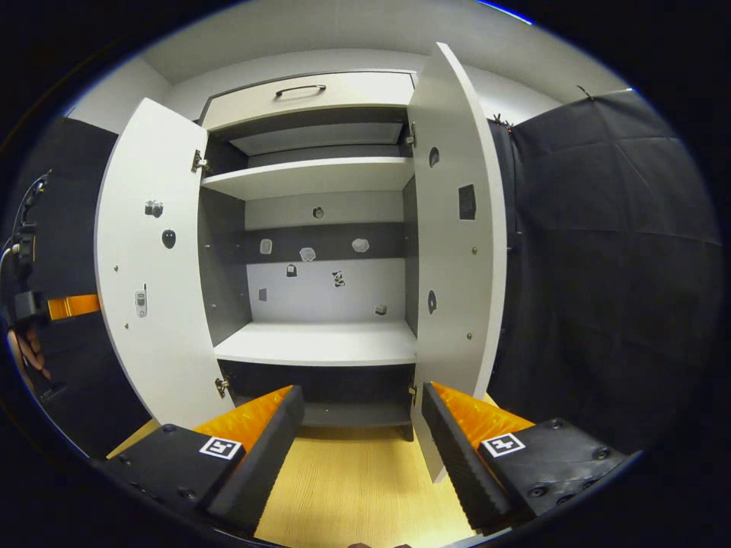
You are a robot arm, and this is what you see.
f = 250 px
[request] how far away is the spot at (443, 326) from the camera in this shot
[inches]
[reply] About 11.8 in.
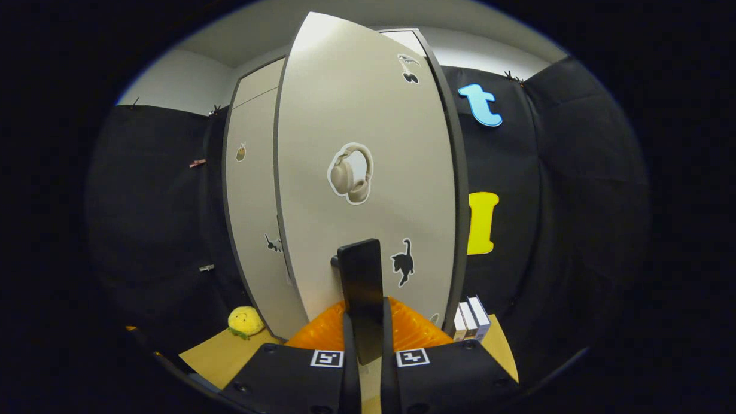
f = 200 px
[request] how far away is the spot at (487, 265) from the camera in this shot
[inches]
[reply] About 19.1 in.
